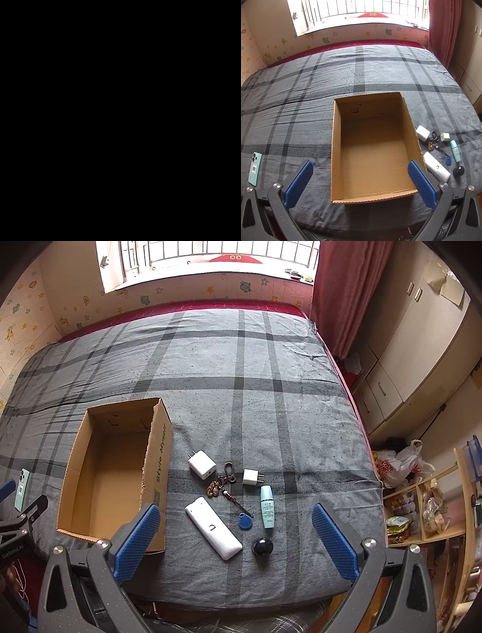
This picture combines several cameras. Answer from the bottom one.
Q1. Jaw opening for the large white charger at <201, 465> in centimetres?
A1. 6.1 cm.

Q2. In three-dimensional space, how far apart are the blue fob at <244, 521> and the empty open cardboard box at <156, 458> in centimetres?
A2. 20.9 cm.

